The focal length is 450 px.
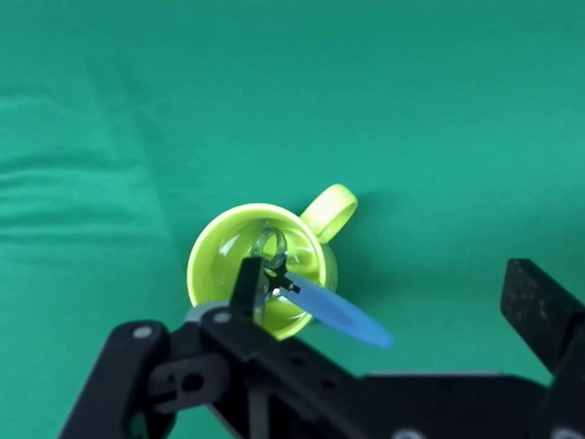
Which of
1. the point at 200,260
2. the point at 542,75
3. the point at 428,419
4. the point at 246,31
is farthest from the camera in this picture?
the point at 246,31

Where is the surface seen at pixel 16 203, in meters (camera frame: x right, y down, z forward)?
(-0.257, -0.014, 0.422)

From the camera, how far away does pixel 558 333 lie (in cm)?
12.5

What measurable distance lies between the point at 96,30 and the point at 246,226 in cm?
27.3

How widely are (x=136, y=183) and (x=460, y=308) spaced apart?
0.290m

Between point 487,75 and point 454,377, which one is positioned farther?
point 487,75

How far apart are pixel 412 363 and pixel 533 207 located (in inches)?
5.86

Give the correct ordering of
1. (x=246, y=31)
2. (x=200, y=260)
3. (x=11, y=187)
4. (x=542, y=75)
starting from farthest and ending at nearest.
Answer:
1. (x=11, y=187)
2. (x=246, y=31)
3. (x=542, y=75)
4. (x=200, y=260)

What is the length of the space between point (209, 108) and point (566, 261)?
31.2 cm

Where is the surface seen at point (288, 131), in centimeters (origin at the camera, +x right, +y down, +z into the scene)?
(-0.3, -7.5, 38.0)

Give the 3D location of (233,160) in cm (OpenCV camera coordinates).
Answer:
(-5.1, -5.1, 38.6)

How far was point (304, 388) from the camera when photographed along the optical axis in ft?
0.271

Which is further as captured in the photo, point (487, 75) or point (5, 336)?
point (5, 336)

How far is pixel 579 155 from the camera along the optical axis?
0.333m

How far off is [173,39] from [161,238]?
18.3cm

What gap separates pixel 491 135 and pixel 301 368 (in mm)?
316

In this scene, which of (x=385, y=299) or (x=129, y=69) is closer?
(x=385, y=299)

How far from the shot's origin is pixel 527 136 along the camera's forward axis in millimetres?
342

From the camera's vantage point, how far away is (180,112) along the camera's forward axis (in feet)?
1.319

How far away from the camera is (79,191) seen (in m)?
0.411

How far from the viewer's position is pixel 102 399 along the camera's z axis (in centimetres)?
8.6

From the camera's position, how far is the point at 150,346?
0.335ft

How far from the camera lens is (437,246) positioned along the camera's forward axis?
34.4 cm
